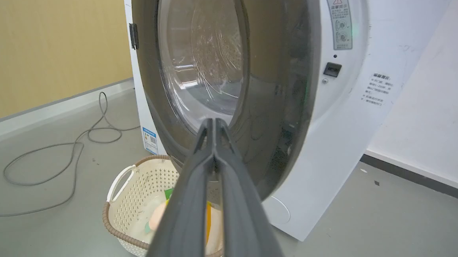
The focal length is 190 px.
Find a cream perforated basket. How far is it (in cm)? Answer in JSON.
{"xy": [153, 177], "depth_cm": 59.8}
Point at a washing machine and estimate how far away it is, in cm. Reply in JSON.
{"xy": [329, 68], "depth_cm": 32.6}
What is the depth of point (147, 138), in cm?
72.4
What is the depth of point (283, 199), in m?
0.48
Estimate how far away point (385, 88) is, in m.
0.28
